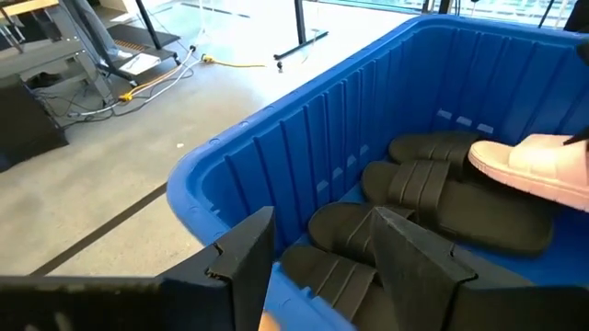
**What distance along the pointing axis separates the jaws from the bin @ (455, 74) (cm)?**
37.7 centimeters

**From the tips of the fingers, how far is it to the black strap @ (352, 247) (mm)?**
243 millimeters

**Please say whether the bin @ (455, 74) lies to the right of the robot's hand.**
yes

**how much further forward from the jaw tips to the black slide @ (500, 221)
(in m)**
0.223 meters

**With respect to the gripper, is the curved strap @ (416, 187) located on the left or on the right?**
right

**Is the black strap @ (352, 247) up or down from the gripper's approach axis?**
down

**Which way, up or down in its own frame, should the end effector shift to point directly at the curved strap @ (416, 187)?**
down

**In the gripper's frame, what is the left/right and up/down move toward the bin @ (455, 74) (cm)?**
right: 22.9 centimeters, up: 3.7 centimeters

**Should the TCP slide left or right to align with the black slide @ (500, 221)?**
right

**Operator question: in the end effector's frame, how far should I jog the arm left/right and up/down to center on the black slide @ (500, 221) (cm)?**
right: 23.8 centimeters, down: 12.9 centimeters

